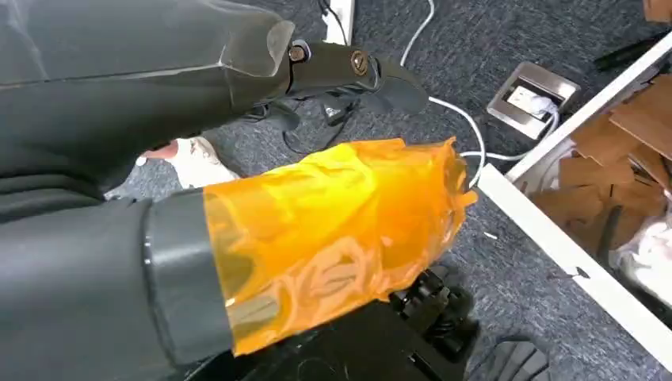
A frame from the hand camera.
The distance from the camera to point (645, 351) is 20.4 inches.
With point (379, 363) set to zero depth, point (456, 281) sits at 17.1 inches.
The camera is separated from point (532, 46) by 25.4 inches.
Looking at point (656, 228) and point (285, 361), the camera sits closer to point (285, 361).
Relative to the camera, point (603, 341) sits at a depth of 21.2 inches.
